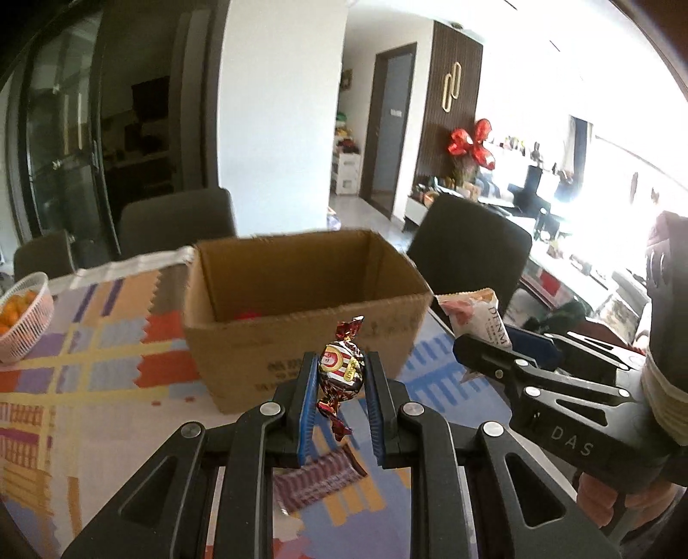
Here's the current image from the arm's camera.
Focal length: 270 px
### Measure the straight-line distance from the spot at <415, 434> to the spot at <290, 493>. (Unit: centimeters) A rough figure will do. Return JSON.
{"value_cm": 21}

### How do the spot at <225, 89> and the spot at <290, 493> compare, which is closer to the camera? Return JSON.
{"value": "spot at <290, 493>"}

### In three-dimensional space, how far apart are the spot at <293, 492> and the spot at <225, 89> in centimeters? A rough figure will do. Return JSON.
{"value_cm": 141}

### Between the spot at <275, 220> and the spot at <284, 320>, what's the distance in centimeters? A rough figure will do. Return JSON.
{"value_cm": 130}

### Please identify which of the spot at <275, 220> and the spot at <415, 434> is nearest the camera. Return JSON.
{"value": "spot at <415, 434>"}

